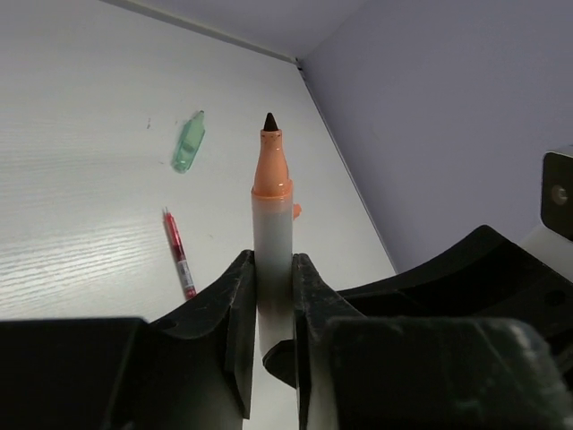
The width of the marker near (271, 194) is 1.3 centimeters.
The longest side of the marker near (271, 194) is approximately 8.7 centimeters.
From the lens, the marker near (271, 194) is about 11.4 centimeters away.
